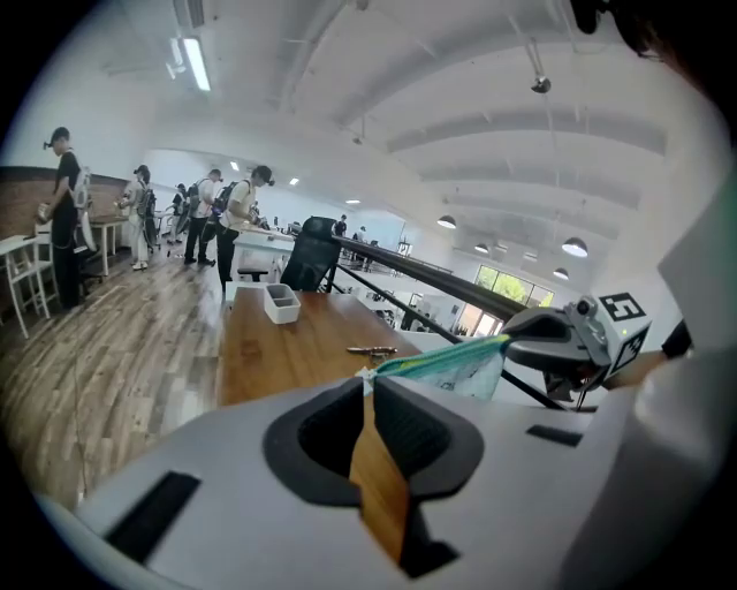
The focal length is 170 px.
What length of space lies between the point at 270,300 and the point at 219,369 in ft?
0.868

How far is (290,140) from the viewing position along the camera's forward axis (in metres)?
2.731

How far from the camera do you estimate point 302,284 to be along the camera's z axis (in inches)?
49.36

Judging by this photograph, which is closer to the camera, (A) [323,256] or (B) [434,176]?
(A) [323,256]

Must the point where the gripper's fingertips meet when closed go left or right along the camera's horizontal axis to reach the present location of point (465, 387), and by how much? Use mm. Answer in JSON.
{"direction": "right", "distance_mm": 95}

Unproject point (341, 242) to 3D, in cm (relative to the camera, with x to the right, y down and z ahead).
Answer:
(-19.2, -35.0, 117.2)

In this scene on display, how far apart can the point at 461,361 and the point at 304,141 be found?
14.890 feet

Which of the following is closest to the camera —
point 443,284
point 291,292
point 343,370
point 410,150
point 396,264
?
point 343,370

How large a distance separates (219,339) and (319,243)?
1.194 meters

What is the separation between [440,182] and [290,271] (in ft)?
16.027

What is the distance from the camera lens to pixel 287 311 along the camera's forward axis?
1.692 ft

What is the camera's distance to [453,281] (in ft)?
2.177

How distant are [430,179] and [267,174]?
437.4 cm

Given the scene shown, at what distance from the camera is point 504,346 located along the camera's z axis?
0.157 m

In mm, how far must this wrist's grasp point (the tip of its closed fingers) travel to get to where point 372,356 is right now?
406

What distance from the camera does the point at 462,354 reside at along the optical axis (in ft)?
0.523

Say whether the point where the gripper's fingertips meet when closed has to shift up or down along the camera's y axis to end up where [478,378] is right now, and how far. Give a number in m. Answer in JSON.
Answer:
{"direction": "down", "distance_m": 0.039}

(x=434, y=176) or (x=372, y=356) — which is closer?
(x=372, y=356)

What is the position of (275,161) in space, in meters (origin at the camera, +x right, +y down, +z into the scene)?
(-1.947, -2.737, 2.845)

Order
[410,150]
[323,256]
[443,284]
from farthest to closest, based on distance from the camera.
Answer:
[410,150] → [323,256] → [443,284]

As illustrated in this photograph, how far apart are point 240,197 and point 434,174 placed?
477.9 centimetres

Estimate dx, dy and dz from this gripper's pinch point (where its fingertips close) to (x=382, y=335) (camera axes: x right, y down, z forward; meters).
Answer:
(0.045, 0.112, 0.534)

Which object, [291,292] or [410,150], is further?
[410,150]

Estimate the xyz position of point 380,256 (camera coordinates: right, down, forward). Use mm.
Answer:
(70, -218, 1024)

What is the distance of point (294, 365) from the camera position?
375mm

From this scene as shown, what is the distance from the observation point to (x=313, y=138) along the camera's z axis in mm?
2923

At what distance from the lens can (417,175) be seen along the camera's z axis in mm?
4400
